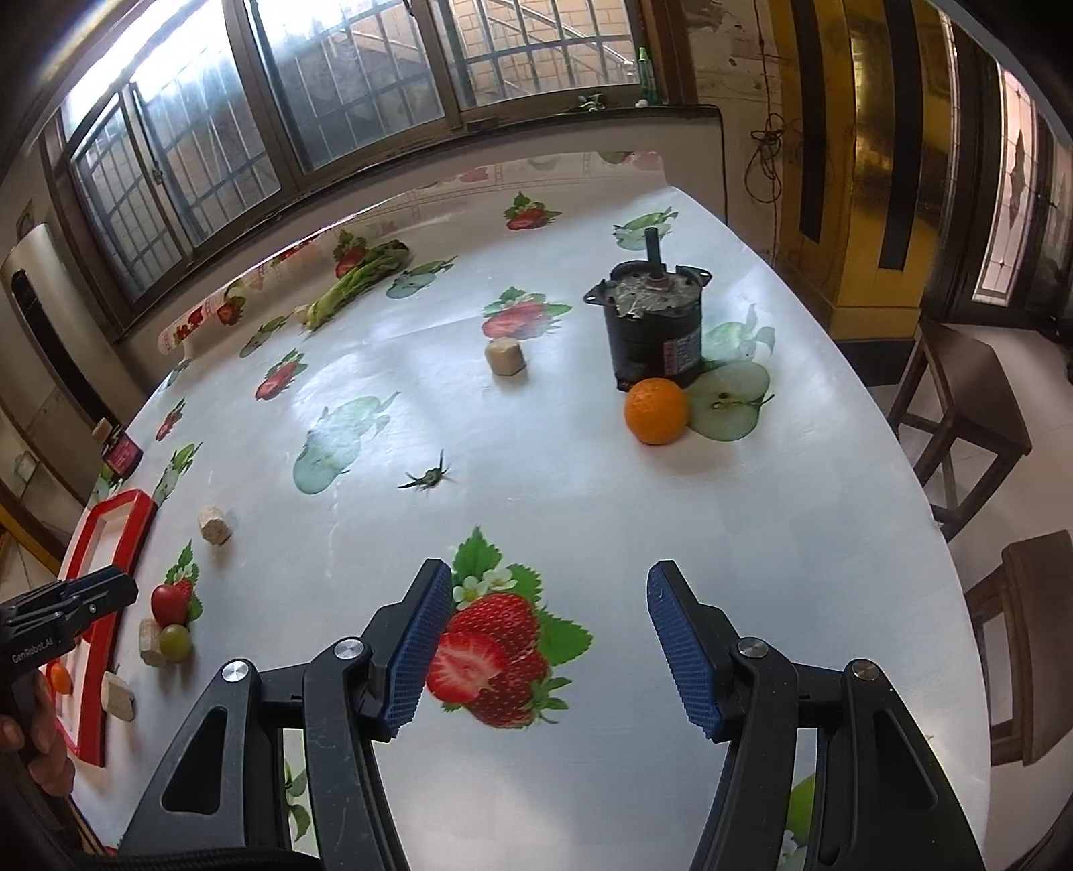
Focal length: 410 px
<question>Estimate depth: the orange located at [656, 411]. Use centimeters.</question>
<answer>20.2 centimeters.</answer>
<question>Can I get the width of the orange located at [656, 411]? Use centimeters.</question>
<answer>3.5 centimeters.</answer>
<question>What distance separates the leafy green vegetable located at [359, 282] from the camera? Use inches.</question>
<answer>17.5 inches.</answer>
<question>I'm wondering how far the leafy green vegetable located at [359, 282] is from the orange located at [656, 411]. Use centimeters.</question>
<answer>42.6 centimeters.</answer>
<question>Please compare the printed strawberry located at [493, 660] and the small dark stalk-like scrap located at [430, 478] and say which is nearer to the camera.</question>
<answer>The printed strawberry.</answer>
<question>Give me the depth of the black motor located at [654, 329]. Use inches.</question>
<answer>8.1 inches.</answer>
